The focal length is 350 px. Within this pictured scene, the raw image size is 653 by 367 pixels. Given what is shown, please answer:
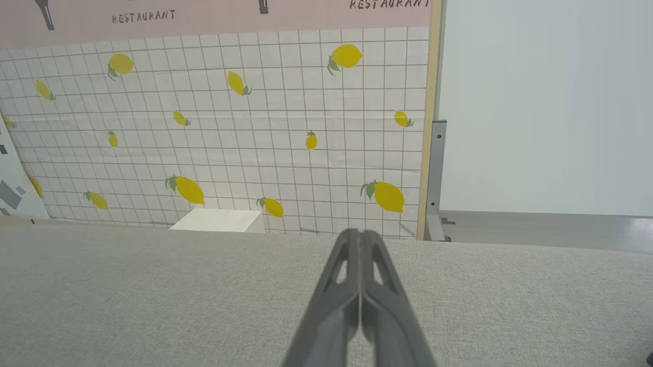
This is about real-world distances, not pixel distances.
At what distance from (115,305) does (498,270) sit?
15.45 inches

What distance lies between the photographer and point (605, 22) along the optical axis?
76.1cm

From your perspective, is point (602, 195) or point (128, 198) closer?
point (602, 195)

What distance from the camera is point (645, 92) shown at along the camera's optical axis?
0.791 meters

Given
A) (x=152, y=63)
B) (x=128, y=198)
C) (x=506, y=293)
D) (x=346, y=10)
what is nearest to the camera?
(x=506, y=293)

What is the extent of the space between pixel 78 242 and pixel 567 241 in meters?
1.163

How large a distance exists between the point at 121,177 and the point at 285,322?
92.8 centimetres

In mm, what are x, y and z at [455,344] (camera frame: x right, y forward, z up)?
(105, 267, -131)

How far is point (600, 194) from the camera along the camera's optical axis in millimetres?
900

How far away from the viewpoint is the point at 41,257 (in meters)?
0.434

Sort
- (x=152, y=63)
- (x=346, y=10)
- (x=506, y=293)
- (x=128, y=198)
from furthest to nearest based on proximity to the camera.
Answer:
(x=128, y=198)
(x=152, y=63)
(x=346, y=10)
(x=506, y=293)

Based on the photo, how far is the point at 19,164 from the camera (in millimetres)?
1083

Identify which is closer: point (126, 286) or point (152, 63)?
point (126, 286)

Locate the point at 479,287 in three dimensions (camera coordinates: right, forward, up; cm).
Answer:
(15.4, 33.1, -10.5)

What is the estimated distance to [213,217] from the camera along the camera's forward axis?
37.68 inches

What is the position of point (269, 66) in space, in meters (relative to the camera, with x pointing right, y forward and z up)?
(-0.130, 0.810, 0.264)

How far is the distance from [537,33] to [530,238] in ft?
1.855

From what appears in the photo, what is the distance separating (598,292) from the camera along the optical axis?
0.318 metres

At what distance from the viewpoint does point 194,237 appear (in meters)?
0.451

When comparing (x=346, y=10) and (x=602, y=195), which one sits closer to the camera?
(x=346, y=10)

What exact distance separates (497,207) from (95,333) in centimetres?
97.7

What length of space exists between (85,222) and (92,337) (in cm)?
101.6

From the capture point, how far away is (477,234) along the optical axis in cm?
101.3
